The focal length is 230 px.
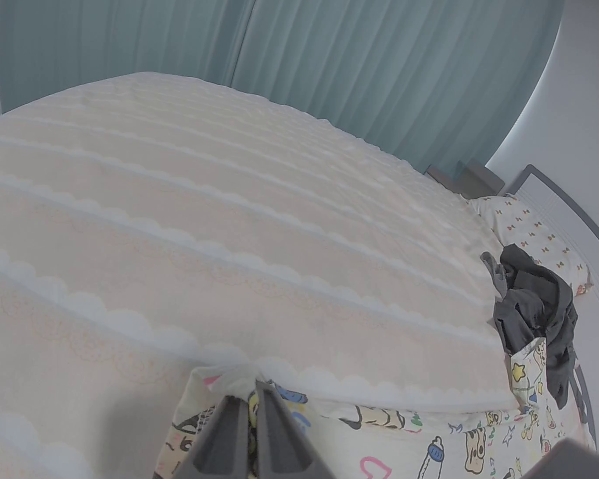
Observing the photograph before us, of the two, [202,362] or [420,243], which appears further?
[420,243]

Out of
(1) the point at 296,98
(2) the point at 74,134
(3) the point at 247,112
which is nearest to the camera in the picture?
(2) the point at 74,134

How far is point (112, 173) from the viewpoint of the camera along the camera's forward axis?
0.175 m

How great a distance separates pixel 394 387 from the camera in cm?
14.0

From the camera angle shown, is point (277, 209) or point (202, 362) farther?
point (277, 209)

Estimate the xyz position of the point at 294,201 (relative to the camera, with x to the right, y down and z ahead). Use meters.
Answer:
(-0.006, -0.044, 0.267)

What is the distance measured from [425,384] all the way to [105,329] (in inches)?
8.95

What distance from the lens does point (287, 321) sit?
144 mm

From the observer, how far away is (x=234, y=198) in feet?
0.732

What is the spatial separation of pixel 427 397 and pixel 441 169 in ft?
5.633

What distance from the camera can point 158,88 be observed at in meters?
0.492

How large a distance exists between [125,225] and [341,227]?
22.0 centimetres

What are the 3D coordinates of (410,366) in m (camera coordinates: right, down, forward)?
(0.093, 0.098, 0.162)

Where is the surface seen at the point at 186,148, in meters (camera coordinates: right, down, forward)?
(-0.144, -0.126, 0.269)

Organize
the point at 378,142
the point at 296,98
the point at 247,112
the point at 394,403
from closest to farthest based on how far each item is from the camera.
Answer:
the point at 394,403 < the point at 247,112 < the point at 296,98 < the point at 378,142

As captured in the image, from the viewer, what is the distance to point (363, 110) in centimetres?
113.6

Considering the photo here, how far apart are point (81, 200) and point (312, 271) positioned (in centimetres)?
20.7

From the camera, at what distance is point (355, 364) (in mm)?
142

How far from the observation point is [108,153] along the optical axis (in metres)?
0.195

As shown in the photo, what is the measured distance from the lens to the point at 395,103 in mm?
1125

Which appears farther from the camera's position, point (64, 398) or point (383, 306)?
point (383, 306)

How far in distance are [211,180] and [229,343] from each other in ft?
0.583

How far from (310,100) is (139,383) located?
126.7 centimetres
